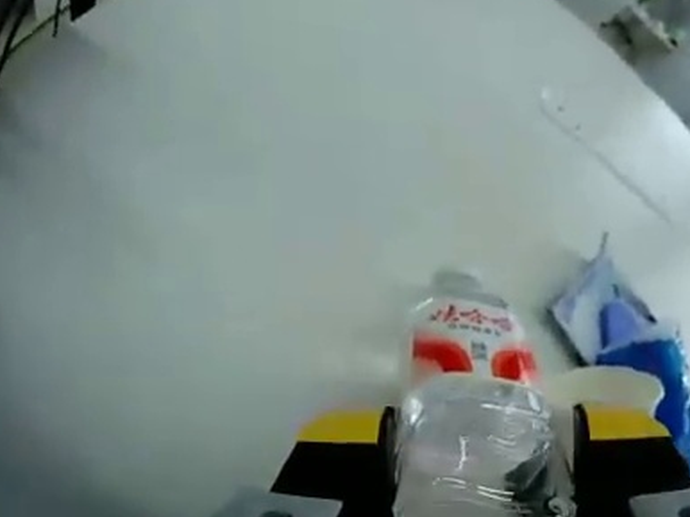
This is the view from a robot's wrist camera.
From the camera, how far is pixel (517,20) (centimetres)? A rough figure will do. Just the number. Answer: 48
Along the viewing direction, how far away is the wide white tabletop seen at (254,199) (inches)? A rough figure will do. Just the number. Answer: 9
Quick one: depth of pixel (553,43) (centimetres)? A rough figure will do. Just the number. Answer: 49
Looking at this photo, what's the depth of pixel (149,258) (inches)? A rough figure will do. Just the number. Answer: 7
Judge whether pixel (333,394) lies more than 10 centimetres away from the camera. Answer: Yep
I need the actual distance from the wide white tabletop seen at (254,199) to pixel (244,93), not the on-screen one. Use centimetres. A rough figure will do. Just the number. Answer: 9
